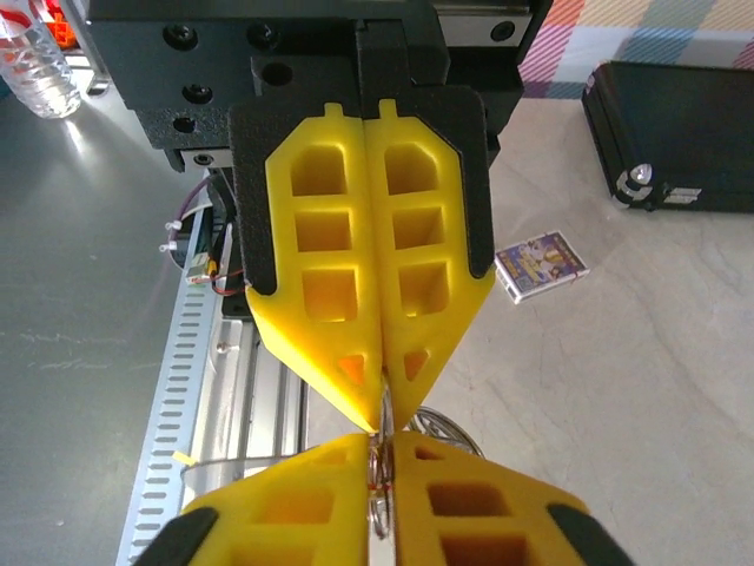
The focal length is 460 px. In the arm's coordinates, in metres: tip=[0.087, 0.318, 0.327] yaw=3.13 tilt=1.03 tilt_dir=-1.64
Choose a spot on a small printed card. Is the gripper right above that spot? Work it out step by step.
Small printed card: at (541, 265)
Going straight down, the gripper lands at: (339, 550)
Gap right in the picture ≈ 0.202 m
Gap up in the picture ≈ 0.257 m
Picture right, in the arm's axes = (cos(yaw), sin(yaw)) = (cos(3.13), sin(3.13)) = (-1.000, 0.012)
Picture up, in the arm's axes = (-sin(yaw), cos(yaw)) = (-0.012, -1.000)
Move = gap right * picture right + gap up * picture up = 0.202 * (-1.000, 0.012) + 0.257 * (-0.012, -1.000) = (-0.205, -0.255) m
Target = tip + move = (0.087, 0.318) + (-0.205, -0.255) = (-0.118, 0.063) m
Distance to move = sqrt((-0.205)^2 + (-0.255)^2) = 0.327 m
Lined up (within 0.02 m)? 0.327 >= 0.02, so no
